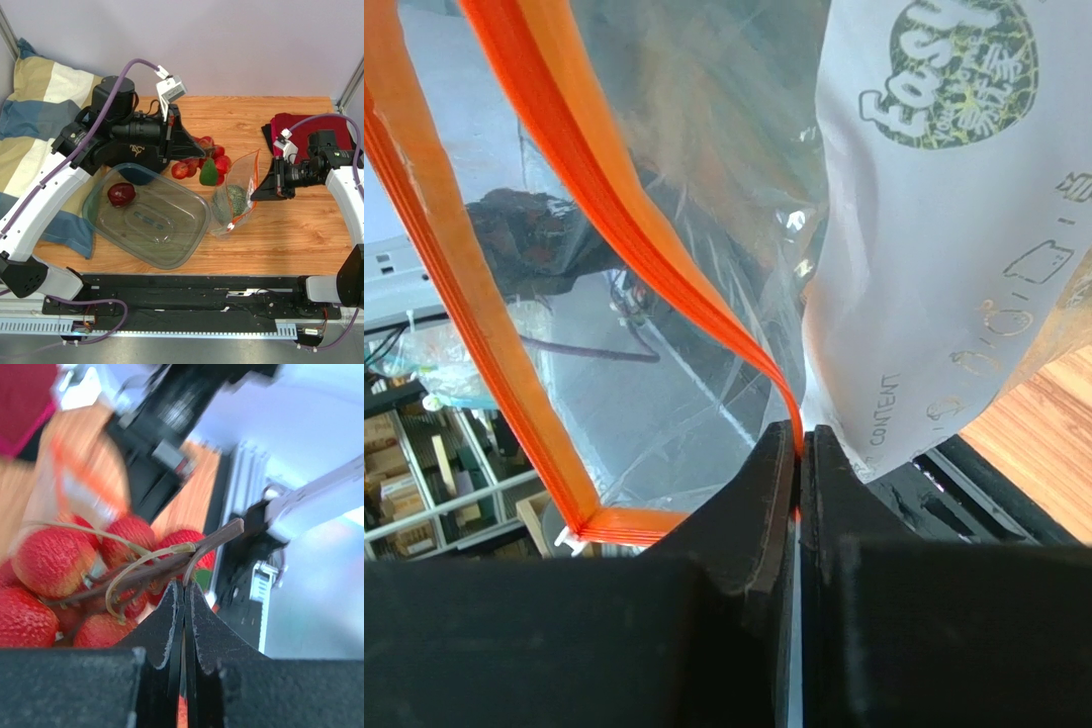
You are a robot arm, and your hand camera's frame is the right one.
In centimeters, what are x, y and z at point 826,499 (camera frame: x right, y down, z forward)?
(1.5, 2.0, 9.5)

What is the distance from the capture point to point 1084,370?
11.17 inches

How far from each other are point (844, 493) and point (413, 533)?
4755 mm

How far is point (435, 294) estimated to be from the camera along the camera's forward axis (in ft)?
1.89

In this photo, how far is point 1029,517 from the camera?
34.2 cm

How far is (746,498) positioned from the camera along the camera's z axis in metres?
0.10

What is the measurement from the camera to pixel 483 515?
171.73 inches

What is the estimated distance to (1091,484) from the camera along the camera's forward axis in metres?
0.30

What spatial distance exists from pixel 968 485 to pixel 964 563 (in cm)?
37.1

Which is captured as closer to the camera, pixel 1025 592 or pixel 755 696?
pixel 1025 592

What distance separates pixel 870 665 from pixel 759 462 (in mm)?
85

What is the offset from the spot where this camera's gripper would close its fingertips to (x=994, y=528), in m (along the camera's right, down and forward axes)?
(0.139, 0.079, 0.215)

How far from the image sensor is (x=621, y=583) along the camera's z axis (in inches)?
1.36

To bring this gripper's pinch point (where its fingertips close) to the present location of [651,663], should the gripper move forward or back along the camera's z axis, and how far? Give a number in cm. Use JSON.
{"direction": "back", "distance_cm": 11.5}

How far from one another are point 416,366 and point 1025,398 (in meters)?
0.93

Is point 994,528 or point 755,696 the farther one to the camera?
point 994,528

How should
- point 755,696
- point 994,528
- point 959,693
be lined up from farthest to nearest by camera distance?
point 994,528 > point 755,696 > point 959,693

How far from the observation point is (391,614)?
1.36 inches

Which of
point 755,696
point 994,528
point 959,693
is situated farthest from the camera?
point 994,528

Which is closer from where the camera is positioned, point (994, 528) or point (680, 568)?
point (680, 568)

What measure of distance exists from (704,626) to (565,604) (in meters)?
0.01

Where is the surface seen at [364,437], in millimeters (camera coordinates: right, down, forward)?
(-2332, 480, 4460)

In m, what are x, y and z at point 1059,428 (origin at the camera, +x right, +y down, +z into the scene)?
(0.163, 0.032, 0.305)

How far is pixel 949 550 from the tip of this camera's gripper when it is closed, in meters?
0.12

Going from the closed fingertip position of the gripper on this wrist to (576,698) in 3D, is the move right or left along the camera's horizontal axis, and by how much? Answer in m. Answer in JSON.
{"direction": "left", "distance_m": 0.022}

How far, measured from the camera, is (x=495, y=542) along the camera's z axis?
417.9cm

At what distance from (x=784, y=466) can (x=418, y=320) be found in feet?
3.06
